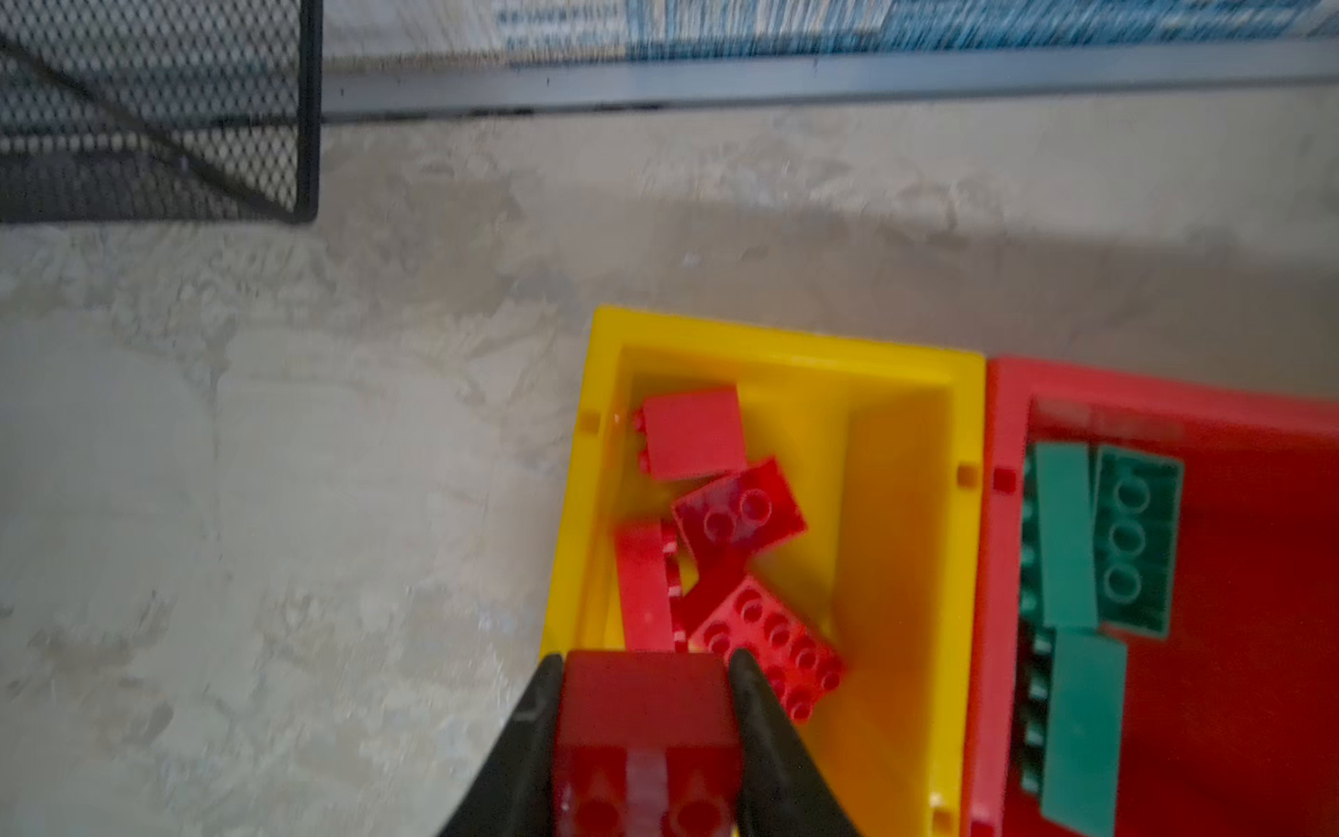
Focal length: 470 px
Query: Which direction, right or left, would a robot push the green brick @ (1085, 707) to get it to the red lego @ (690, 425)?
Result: left
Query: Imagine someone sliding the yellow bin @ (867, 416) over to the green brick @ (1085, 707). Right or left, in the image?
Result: right
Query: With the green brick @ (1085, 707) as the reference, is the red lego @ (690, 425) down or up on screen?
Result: up
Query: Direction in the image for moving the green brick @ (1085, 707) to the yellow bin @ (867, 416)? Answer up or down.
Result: up
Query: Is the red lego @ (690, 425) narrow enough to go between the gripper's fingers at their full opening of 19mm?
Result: no
